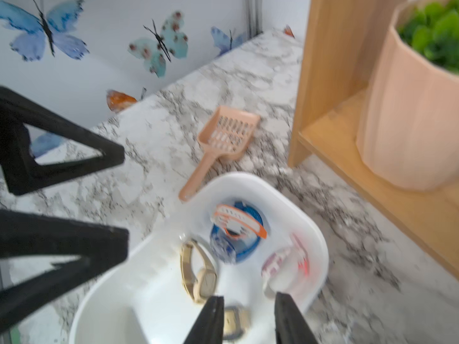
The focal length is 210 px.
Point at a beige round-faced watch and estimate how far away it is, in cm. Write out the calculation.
Location: (200, 286)
Edge pixels: (182, 279), (211, 263)
Apparent size = √((211 - 182)² + (279 - 263)²) = 33 px
Real size ≈ 4.0 cm
Depth = focal length · real size / apparent size = 210 · 4.0 / 33 = 25.5 cm
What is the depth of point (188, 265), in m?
0.274
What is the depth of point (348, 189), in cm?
31.9
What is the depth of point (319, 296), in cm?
25.2
